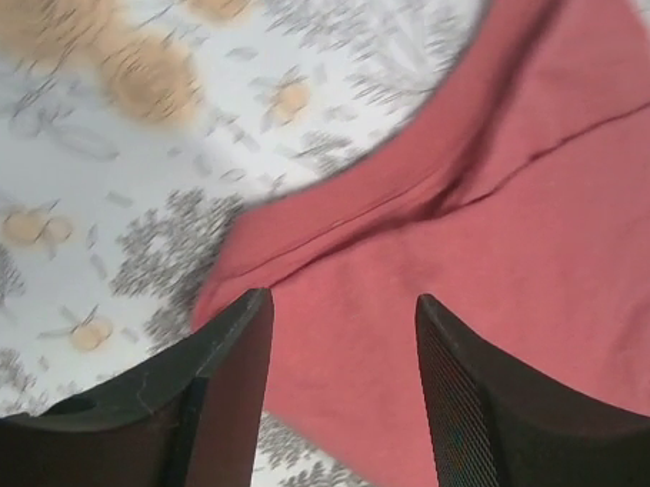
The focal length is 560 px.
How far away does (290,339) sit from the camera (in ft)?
0.791

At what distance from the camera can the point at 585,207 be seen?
0.265 m

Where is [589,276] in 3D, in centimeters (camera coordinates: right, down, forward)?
(13.6, 1.7, 28.3)

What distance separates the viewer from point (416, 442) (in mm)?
272

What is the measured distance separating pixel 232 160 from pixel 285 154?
21 millimetres

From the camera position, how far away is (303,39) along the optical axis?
206 millimetres

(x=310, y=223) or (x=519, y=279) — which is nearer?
(x=310, y=223)

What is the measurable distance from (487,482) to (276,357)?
174mm

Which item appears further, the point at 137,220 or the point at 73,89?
the point at 137,220

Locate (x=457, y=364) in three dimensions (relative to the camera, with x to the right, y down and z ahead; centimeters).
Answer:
(2.2, 2.0, 9.3)

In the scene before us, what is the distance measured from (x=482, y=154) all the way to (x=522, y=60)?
0.044 metres

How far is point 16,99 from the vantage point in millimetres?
183

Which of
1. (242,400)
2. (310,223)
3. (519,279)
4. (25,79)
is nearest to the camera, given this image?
(242,400)

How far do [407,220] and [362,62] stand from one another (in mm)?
68

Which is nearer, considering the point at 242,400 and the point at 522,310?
the point at 242,400

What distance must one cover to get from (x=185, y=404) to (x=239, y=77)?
15.1 centimetres

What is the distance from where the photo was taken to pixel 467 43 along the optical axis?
228 mm

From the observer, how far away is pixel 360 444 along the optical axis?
26.1 cm

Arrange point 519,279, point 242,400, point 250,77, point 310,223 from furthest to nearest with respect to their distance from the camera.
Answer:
point 519,279 > point 310,223 > point 250,77 > point 242,400

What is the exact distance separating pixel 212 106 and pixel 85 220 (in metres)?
0.061

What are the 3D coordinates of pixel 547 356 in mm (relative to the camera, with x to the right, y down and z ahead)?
(116, 59, 287)

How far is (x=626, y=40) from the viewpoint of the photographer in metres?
0.240

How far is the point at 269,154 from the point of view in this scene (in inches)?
8.51
